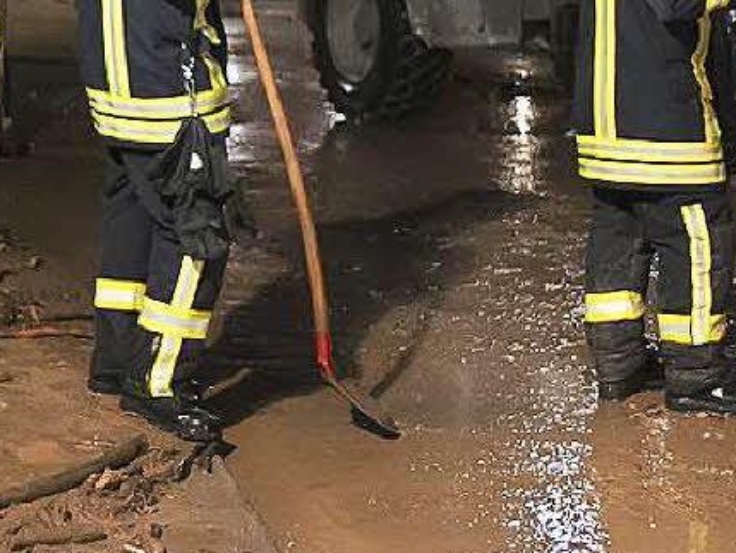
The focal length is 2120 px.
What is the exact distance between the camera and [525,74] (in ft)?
51.1

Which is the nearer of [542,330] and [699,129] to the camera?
[699,129]

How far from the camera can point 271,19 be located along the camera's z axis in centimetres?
2044

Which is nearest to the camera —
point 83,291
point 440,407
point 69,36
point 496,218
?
point 440,407

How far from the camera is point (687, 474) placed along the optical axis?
6.09 metres

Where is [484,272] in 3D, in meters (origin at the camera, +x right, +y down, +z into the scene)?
(0.48, -0.02, 8.77)

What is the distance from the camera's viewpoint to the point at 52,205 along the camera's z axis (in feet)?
33.1

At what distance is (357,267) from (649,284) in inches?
64.0

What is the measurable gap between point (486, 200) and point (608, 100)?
3.75m

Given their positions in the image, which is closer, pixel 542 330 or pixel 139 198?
pixel 139 198

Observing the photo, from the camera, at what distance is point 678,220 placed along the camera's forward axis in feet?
21.9

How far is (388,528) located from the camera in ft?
18.3

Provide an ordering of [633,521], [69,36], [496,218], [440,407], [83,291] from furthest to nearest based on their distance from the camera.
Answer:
[69,36] → [496,218] → [83,291] → [440,407] → [633,521]

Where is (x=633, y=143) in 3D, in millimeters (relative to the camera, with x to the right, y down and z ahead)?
(823, -413, 6631)

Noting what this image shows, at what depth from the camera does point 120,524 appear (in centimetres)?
540

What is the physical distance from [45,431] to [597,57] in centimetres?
210

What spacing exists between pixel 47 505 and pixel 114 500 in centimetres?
19

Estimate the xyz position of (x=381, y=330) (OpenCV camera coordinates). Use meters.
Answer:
(0.05, 0.20, 7.74)

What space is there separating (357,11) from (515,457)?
7.58m

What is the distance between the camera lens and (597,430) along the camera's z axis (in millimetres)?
6538

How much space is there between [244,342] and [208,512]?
206 centimetres

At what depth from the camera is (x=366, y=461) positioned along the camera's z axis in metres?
6.20

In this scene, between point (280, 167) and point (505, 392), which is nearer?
point (505, 392)
